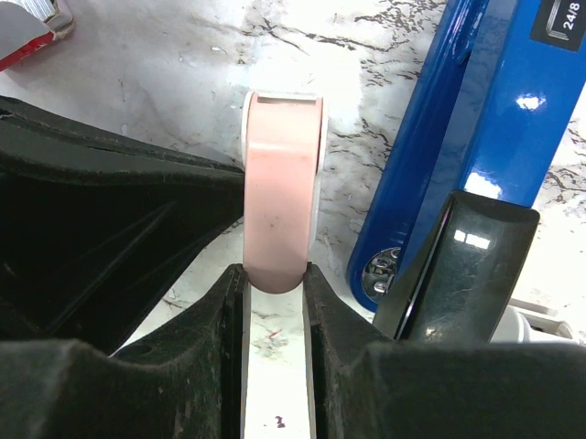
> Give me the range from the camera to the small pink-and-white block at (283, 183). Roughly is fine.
roughly 12 cm
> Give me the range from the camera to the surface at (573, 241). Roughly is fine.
roughly 16 cm
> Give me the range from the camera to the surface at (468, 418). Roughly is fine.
roughly 3 cm
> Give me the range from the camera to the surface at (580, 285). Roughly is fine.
roughly 17 cm
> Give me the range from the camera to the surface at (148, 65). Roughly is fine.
roughly 14 cm
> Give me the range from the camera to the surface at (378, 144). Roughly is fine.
roughly 15 cm
